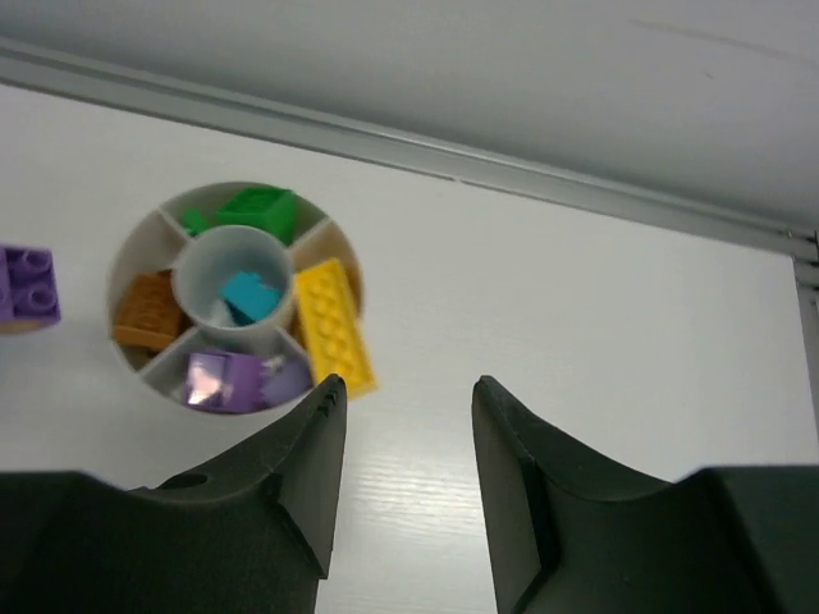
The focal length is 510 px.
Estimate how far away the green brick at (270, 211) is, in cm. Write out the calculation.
Physical span ≈ 4.0 cm
Endpoints: (230, 200), (295, 219)
Span in pixels = √((295 − 230)² + (219 − 200)²) = 68 px
Distance from the camera = focal length × physical span ÷ span in pixels = 510 × 4.0 ÷ 68 = 30.0 cm
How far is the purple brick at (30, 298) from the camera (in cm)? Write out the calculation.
Physical span ≈ 3.2 cm
Endpoints: (30, 248), (30, 329)
Span in pixels = 329 − 248 = 81 px
Distance from the camera = focal length × physical span ÷ span in pixels = 510 × 3.2 ÷ 81 = 20.1 cm
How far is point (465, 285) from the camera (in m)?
0.43
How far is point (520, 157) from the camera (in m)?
0.51
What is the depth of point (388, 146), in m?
0.48
